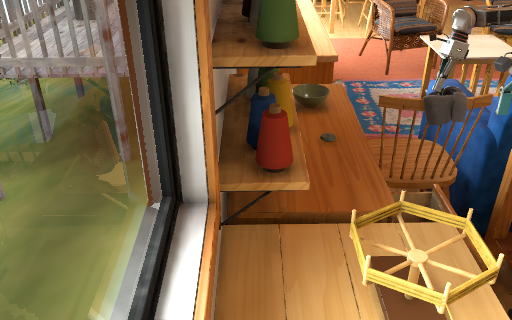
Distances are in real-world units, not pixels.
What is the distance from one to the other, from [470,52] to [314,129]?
6.774 feet

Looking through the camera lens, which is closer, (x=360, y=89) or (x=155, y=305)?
(x=155, y=305)

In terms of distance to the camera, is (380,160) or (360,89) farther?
(360,89)

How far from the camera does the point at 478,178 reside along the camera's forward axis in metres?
2.05

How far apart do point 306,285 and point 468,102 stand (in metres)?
1.08

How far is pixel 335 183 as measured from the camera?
54.92 inches

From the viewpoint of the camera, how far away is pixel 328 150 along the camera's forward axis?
156.6cm

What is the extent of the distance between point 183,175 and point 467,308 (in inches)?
26.10

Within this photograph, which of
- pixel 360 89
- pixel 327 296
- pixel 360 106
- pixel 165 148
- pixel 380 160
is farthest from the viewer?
pixel 360 89

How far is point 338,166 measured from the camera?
147.8 centimetres

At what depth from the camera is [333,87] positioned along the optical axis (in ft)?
6.69

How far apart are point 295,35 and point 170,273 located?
52.8 centimetres

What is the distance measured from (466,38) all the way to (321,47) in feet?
3.14

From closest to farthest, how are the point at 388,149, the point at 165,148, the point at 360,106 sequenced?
the point at 165,148 → the point at 388,149 → the point at 360,106

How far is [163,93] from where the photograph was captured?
2.645 feet

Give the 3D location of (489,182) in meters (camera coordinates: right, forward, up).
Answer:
(1.005, 2.043, -0.097)

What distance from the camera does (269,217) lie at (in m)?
1.28

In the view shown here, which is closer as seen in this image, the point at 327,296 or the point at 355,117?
the point at 327,296

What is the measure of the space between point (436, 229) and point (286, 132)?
494 millimetres

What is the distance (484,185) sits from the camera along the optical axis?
2051 mm

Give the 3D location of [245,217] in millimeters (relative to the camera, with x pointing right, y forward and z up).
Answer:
(-28, 1285, -156)

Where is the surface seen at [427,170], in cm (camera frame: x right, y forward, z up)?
(75.0, 207.5, -4.6)

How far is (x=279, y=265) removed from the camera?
1129 millimetres
